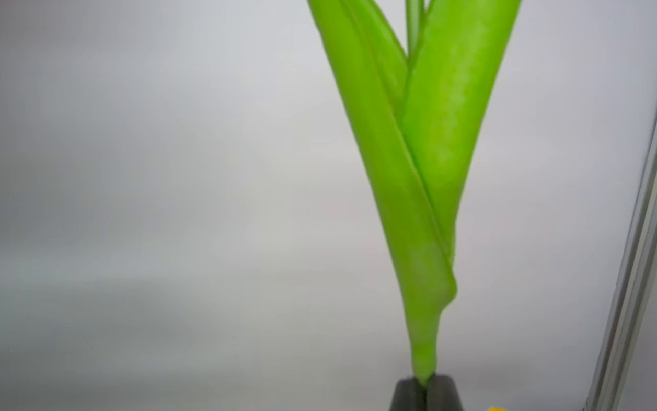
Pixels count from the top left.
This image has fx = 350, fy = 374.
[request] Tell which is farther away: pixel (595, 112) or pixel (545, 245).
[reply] pixel (545, 245)
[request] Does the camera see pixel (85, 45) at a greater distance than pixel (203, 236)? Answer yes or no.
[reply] no
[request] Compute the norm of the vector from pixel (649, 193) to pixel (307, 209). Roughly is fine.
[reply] approx. 430 mm
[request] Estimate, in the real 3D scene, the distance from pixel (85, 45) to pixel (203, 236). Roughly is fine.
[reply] approx. 202 mm
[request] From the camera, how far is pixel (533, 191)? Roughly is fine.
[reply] approx. 399 mm
